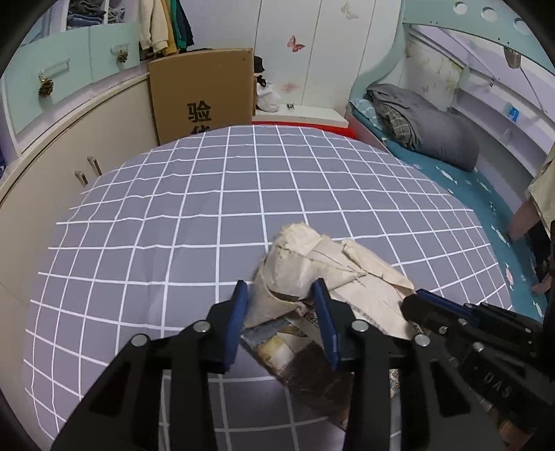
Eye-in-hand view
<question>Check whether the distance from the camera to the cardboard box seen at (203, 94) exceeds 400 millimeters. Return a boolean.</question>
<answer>true</answer>
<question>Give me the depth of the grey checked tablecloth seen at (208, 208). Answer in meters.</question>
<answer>Estimated at 0.188 meters.</answer>
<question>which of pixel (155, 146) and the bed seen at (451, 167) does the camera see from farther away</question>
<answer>The bed seen at (451, 167), it's more distant.</answer>
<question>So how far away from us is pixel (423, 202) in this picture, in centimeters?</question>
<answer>Roughly 23.5 centimeters from the viewpoint.</answer>
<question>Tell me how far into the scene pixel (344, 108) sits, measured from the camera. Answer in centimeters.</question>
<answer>148.0 centimeters, roughly.</answer>
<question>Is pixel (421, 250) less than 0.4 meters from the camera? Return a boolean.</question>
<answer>true</answer>
